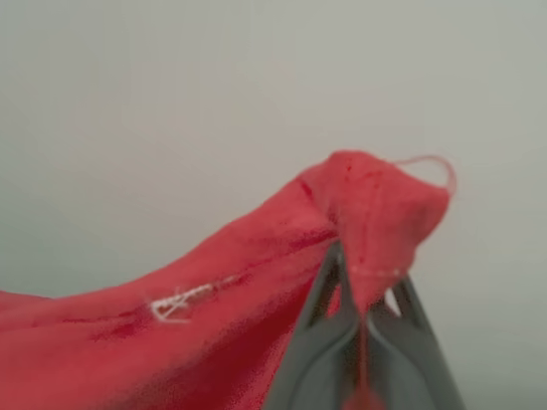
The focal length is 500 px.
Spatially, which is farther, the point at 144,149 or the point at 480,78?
the point at 144,149

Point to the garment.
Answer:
(19, 350)

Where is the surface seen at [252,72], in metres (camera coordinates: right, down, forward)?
(-0.012, -0.081, 0.310)

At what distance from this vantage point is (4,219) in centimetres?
43.7

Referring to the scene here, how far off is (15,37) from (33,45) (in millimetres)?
13

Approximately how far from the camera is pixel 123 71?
338 mm

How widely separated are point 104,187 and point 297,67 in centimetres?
17.8

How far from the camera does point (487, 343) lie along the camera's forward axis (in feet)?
1.140

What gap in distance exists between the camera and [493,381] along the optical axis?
362mm

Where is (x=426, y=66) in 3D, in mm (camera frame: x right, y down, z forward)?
(87, -80, 274)

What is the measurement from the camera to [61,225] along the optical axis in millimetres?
420

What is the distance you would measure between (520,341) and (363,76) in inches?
8.86

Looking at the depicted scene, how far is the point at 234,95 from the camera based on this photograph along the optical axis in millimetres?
321

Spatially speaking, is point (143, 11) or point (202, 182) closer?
point (143, 11)

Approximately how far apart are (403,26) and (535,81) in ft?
0.263

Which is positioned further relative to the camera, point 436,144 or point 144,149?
point 144,149

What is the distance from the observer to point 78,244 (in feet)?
1.391

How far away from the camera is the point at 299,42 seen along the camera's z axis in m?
0.292
